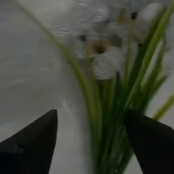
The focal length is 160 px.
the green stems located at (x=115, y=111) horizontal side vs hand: right
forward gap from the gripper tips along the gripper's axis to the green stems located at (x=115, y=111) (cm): 1.5
